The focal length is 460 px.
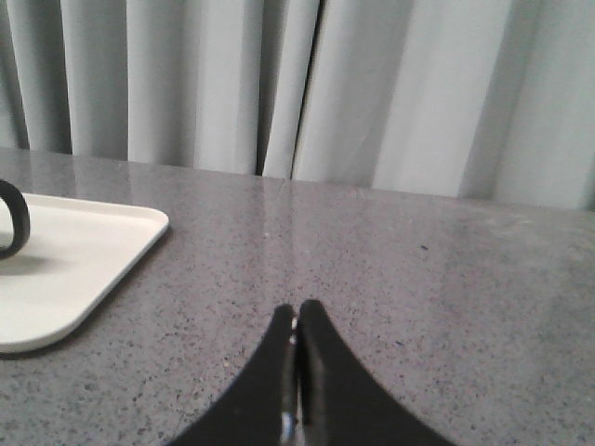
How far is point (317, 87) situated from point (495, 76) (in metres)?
0.23

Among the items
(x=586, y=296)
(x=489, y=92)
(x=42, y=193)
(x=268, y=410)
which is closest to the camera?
(x=268, y=410)

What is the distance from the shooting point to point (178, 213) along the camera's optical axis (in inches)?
19.64

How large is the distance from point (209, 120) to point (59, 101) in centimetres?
23.4

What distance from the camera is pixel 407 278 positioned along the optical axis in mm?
406

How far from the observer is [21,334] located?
28.3cm

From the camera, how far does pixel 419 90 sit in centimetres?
62.4

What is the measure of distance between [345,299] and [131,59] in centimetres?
45.1

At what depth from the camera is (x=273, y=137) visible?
2.096 ft

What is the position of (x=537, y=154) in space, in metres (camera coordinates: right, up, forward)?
(0.336, 0.080, 0.638)

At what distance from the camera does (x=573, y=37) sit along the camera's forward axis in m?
0.58

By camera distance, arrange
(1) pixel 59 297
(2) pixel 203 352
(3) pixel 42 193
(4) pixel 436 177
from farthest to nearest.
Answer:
(4) pixel 436 177 → (3) pixel 42 193 → (1) pixel 59 297 → (2) pixel 203 352

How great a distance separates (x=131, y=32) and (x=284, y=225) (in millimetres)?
336

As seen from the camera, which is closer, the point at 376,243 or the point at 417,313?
the point at 417,313

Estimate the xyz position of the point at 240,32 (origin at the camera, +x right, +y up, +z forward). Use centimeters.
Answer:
(-6.9, 23.0, 58.5)

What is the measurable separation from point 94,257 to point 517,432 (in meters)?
0.33

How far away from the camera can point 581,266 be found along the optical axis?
46.1cm

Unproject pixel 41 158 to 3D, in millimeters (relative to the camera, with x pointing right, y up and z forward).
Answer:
(-348, 74, 635)

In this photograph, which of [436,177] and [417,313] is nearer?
[417,313]

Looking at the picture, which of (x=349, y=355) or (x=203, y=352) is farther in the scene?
(x=203, y=352)

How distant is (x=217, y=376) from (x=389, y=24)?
1.672 feet

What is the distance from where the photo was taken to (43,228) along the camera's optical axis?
427 millimetres

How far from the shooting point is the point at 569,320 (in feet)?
1.19
